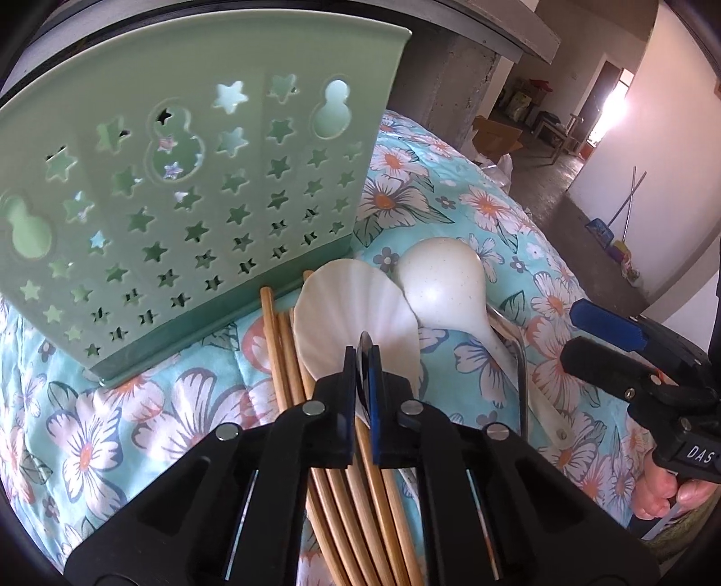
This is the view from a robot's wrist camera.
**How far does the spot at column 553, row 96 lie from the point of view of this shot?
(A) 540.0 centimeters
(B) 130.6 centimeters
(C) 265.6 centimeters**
(C) 265.6 centimeters

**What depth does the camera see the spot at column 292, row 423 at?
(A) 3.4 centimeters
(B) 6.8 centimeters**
(B) 6.8 centimeters

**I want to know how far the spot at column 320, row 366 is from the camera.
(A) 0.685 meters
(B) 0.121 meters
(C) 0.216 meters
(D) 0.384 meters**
(B) 0.121 meters

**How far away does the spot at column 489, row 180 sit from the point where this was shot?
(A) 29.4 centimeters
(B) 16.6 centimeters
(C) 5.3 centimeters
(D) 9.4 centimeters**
(A) 29.4 centimeters

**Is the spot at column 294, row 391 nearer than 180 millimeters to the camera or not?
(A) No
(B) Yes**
(B) Yes

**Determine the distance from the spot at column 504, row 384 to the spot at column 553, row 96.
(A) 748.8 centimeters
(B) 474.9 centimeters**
(B) 474.9 centimeters

